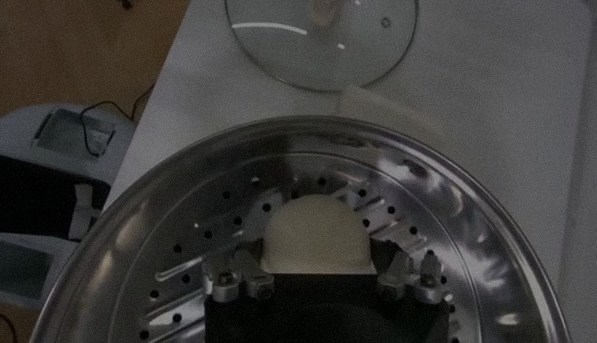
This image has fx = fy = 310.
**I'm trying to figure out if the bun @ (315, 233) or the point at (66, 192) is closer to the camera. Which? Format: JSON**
{"estimate": "bun @ (315, 233)"}

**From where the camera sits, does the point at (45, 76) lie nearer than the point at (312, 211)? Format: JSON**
{"estimate": false}

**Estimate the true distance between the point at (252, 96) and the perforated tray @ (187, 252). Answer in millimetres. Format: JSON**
{"estimate_mm": 240}

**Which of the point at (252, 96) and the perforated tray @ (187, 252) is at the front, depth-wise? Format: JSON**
{"estimate": "perforated tray @ (187, 252)"}

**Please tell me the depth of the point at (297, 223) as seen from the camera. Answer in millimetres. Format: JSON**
{"estimate_mm": 230}

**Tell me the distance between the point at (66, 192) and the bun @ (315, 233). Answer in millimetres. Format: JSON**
{"estimate_mm": 829}

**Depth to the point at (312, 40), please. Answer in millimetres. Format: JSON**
{"estimate_mm": 434}

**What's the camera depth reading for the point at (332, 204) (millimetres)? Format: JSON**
{"estimate_mm": 236}

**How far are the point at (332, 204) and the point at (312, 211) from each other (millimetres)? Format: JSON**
{"estimate_mm": 16}

